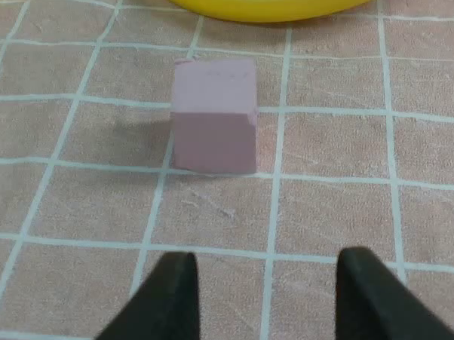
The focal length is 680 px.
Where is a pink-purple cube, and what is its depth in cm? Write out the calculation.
Pixel: (214, 84)
Endpoints: (214, 60), (214, 173)
Size in the image = 173 - 60 = 113 px
Physical size ≈ 4.7 cm
Depth = focal length * physical size / size in the image = 680 * 4.7 / 113 = 28.3 cm
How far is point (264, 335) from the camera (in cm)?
23.3
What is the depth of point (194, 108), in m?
0.264
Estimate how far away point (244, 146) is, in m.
0.274
